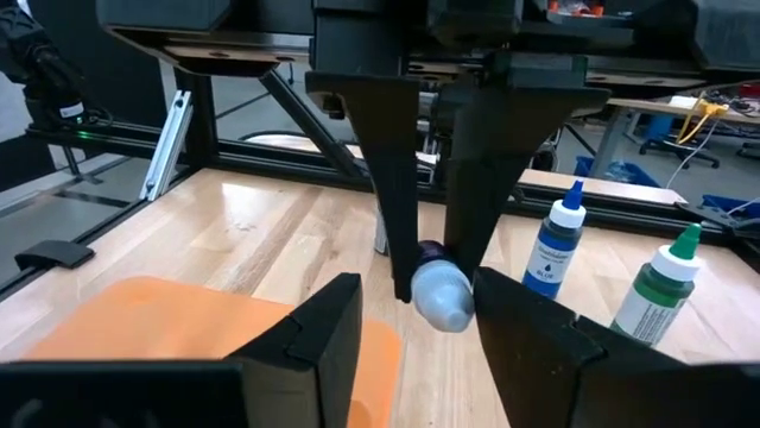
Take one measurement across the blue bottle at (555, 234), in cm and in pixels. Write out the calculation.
True size ≈ 3.3 cm
Opposite edges: (540, 228), (577, 243)
Size in the image = √((577 - 540)² + (243 - 228)²) = 40 px
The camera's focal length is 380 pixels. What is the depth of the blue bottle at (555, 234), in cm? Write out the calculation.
Depth = focal length × true size / size in the image = 380 × 3.3 / 40 = 31.4 cm
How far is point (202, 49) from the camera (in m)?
0.123
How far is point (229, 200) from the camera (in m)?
0.473
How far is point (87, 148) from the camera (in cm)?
57.6
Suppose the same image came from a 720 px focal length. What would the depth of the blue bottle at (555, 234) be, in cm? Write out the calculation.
Depth = focal length × true size / size in the image = 720 × 3.3 / 40 = 59.4 cm
